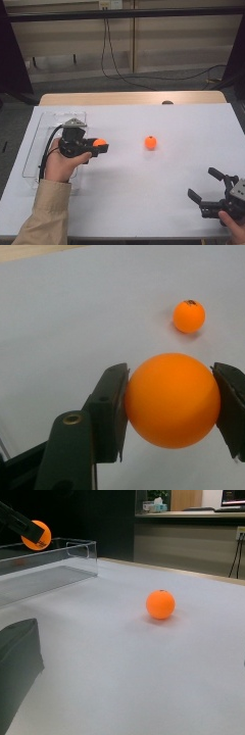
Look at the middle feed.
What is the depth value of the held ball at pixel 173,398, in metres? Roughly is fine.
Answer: 0.07
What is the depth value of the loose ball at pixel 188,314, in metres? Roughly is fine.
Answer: 0.26
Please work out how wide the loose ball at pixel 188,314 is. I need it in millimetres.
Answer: 39
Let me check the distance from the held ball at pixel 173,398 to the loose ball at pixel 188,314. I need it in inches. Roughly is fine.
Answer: 8
